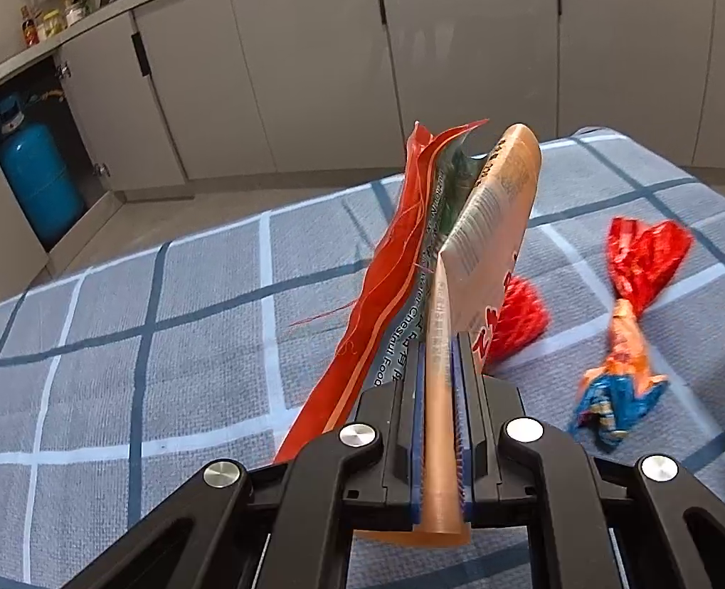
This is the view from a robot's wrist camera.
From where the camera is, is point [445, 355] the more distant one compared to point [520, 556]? No
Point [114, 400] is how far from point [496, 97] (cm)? 106.7
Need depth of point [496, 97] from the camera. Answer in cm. 100.5
